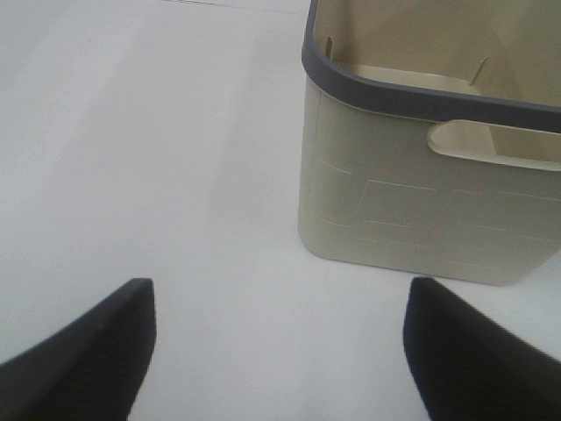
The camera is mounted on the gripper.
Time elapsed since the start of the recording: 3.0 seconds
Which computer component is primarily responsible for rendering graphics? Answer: The graphics processing unit (GPU)
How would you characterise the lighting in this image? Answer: Soft and fairly even
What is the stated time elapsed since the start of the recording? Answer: 3.0 seconds
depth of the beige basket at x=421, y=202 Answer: Around 31.3 centimeters.
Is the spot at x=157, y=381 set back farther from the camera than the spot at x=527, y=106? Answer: Yep.
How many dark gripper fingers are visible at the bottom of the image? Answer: Two
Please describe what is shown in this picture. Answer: A beige plastic bin with a dark rim and a handle opening stands on a plain white surface, with dark gripper fingers visible at the lower edge.
